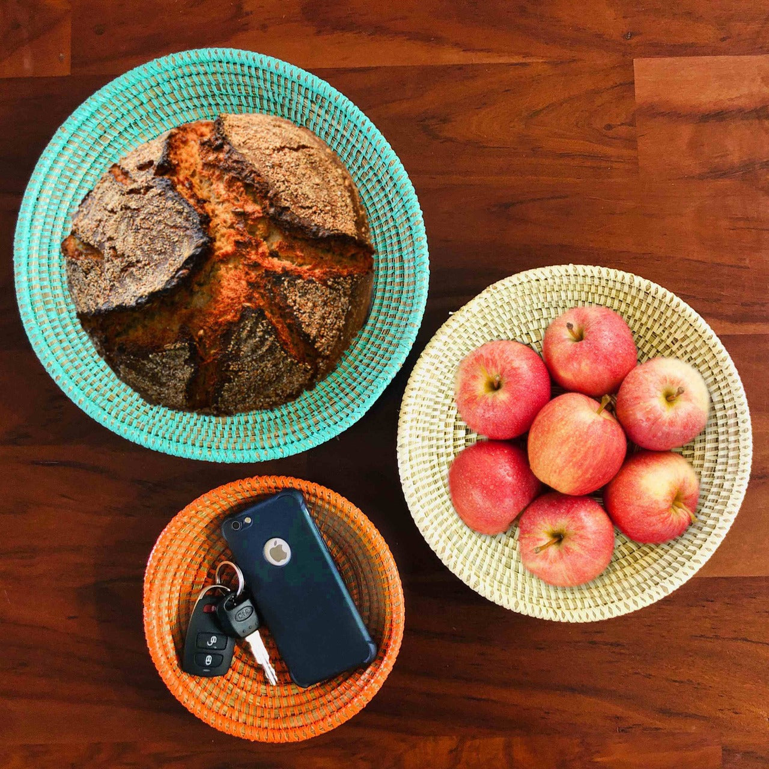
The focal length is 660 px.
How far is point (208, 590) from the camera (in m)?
0.807
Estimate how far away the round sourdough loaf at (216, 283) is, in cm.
62.7
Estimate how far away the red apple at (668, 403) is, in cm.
67.7
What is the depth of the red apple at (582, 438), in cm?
66.5
